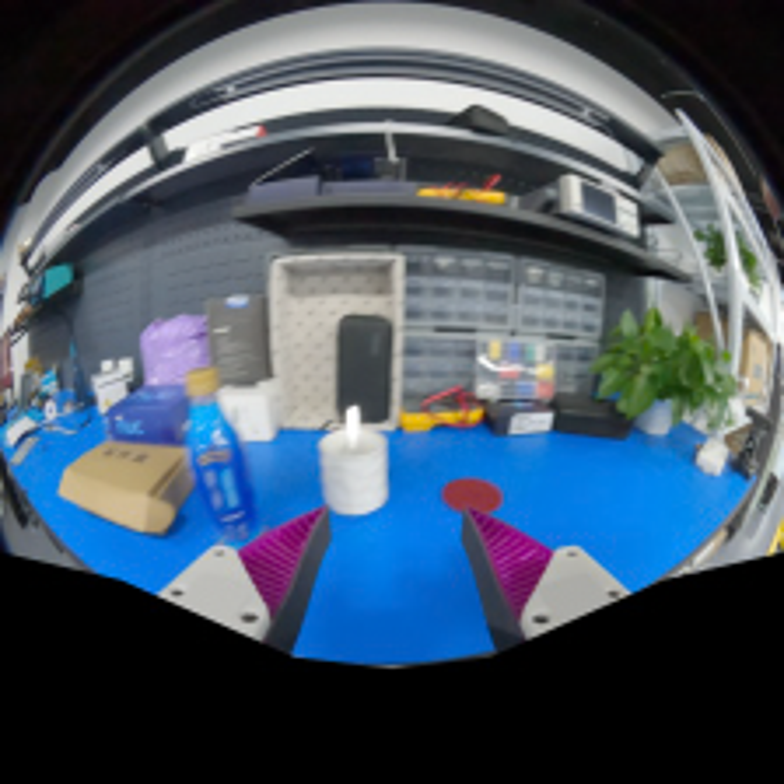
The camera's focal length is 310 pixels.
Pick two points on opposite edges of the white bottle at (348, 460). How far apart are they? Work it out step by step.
True size ≈ 8.4 cm
Edge pixels: (320, 460), (386, 460)
Size in pixels = 386 - 320 = 66 px
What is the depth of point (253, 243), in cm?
73.2
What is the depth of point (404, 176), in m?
0.67
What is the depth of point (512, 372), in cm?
64.5
